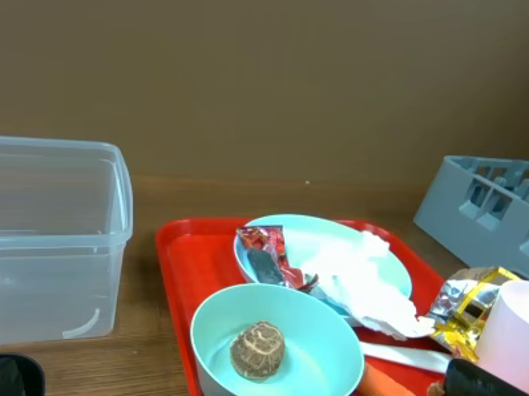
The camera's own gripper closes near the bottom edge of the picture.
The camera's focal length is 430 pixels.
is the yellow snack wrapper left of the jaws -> no
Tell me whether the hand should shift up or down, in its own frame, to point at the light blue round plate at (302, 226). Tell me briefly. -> The gripper should go down.
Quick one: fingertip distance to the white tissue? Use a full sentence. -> The separation between the fingertips and the white tissue measures 0.280 meters.
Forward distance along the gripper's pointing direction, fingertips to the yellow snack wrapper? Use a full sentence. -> The gripper's remaining advance to be level with the yellow snack wrapper is 0.235 meters.
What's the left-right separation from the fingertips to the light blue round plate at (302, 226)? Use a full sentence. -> Centering the tool tip on the light blue round plate at (302, 226) calls for a sideways translation of 0.079 meters to the right.
